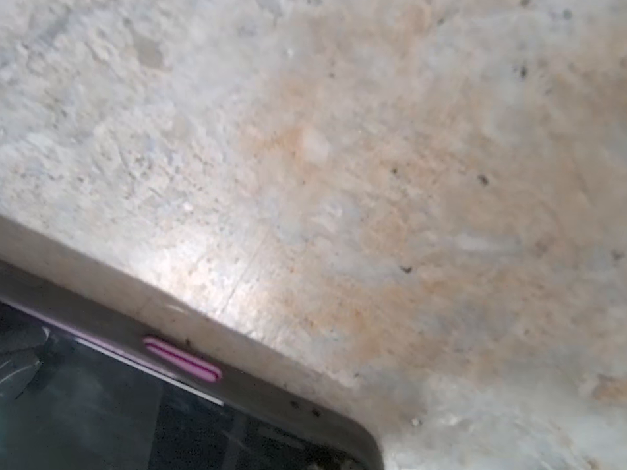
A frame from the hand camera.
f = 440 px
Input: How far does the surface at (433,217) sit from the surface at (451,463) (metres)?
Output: 0.056
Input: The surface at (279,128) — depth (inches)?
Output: 3.3
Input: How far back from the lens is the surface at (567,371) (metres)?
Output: 0.090
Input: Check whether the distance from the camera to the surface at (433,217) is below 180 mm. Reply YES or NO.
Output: YES.
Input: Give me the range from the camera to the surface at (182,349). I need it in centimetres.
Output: 9.8
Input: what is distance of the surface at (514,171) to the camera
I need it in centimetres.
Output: 8.0
